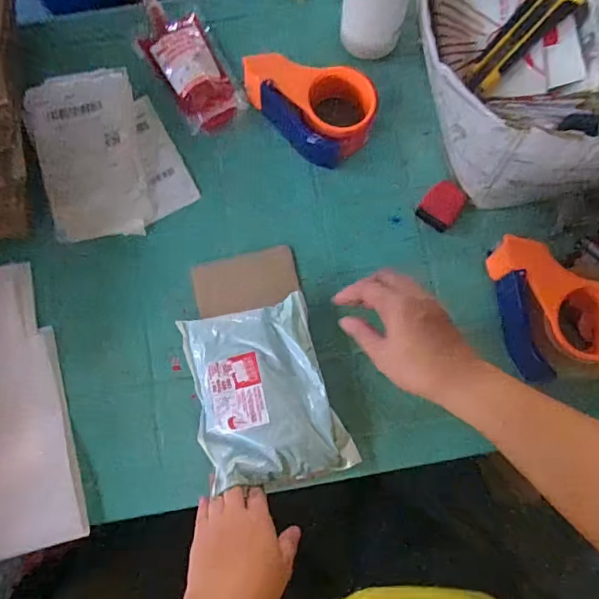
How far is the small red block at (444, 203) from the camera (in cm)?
57.1
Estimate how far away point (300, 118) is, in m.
0.556
